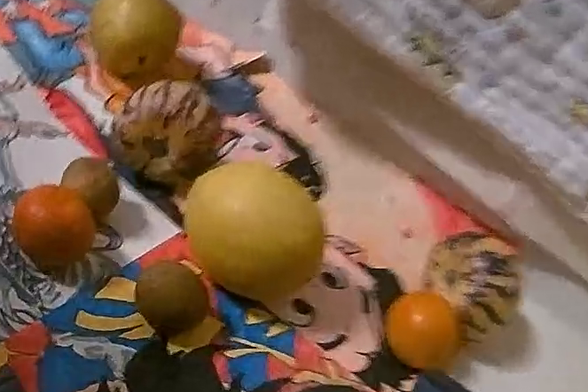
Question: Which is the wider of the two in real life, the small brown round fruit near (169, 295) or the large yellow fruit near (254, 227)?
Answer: the large yellow fruit

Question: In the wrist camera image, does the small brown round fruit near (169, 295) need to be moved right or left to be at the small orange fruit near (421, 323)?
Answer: right

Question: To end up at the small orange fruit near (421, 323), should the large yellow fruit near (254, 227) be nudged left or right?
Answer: right

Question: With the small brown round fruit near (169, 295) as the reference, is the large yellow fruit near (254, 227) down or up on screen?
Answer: up

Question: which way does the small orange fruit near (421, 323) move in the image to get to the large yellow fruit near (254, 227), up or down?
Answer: up

